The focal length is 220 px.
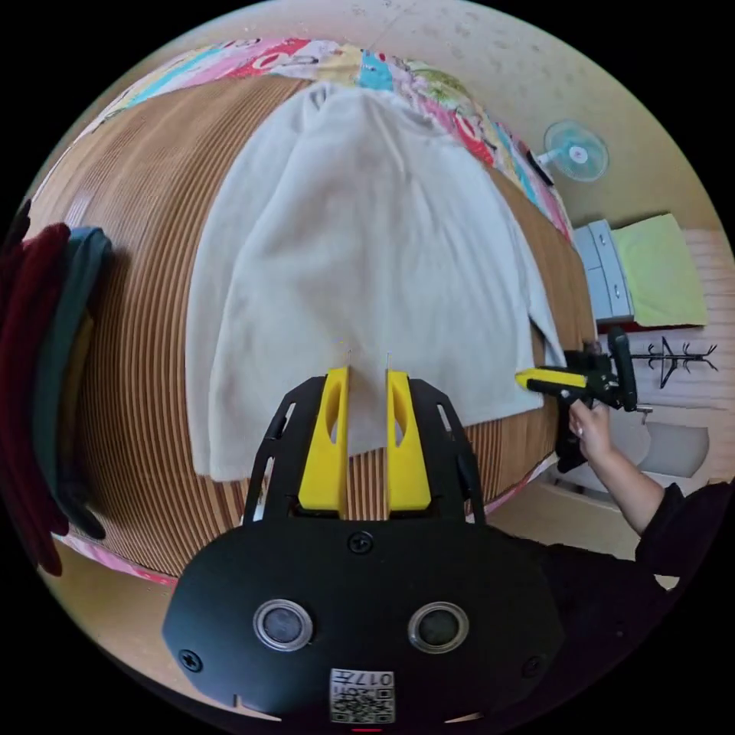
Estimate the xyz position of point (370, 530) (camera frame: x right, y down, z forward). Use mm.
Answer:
(0, 41, 48)

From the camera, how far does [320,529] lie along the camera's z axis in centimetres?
4.8

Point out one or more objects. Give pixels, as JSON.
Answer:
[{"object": "fan", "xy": [576, 151]}, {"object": "colourful quilt", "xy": [367, 65]}, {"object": "ribbed bamboo mat", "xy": [145, 253]}, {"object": "white long sleeve", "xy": [352, 237]}]

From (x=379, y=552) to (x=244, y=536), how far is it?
0.122 feet

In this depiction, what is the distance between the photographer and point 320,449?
7.8 centimetres

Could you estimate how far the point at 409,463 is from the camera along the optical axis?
0.243 feet

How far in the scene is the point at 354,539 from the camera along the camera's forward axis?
0.047m

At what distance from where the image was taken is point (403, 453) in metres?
0.077

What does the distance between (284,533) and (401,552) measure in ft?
0.103

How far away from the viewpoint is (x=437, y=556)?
4.2 cm

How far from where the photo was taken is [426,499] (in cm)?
6.2

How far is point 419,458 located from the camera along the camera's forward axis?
7.6cm

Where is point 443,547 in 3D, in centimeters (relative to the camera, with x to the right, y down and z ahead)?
(1.9, 4.5, 4.3)

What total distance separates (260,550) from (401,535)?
0.038 m
